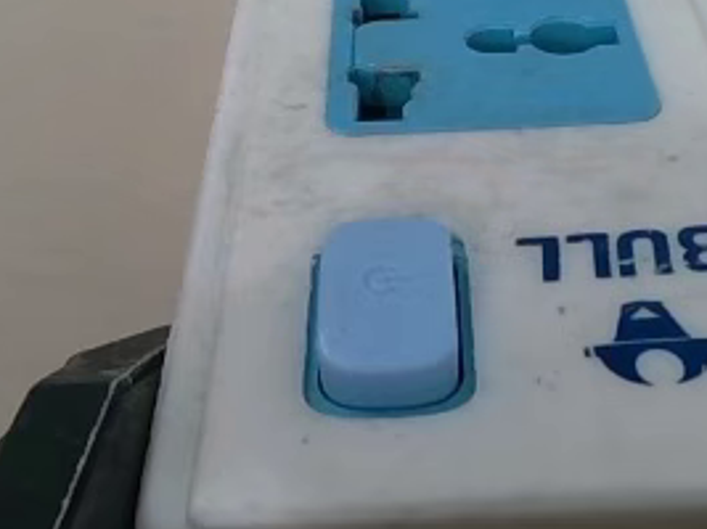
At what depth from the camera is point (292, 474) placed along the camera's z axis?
0.07 m

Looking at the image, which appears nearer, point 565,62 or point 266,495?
point 266,495

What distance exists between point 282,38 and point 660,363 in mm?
56

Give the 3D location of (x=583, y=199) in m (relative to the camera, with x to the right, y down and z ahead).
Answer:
(0.019, -0.005, 0.087)

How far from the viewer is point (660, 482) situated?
0.07 m

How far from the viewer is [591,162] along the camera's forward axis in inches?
3.55

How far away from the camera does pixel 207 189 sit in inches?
3.66

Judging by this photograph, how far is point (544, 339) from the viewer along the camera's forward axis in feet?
0.25

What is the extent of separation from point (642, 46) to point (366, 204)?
3.7 cm

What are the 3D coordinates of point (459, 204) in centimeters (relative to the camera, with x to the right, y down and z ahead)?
(0.9, -0.5, 8.7)

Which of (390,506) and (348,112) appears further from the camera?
(348,112)

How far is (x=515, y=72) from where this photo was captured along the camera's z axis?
0.10m

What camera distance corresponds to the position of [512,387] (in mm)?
73

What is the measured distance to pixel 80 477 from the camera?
0.07 m

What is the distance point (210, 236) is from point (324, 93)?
0.02 m

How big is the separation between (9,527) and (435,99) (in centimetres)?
5.5

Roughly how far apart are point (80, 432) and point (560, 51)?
0.07 meters

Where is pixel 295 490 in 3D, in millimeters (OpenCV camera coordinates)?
(-4, 14, 67)

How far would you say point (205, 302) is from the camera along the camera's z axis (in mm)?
82

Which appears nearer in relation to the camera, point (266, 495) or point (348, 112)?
point (266, 495)
